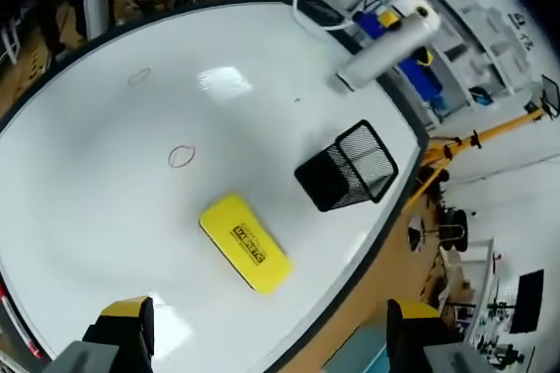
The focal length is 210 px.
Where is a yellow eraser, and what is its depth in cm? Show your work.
Pixel: (229, 221)
Edge pixels: (214, 203), (279, 283)
Apparent size = √((279 - 214)² + (283 - 203)²) = 103 px
Real size ≈ 11.0 cm
Depth = focal length · real size / apparent size = 210 · 11.0 / 103 = 22.4 cm
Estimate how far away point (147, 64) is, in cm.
21.9
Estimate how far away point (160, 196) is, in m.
0.209
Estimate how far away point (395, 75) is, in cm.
139.2
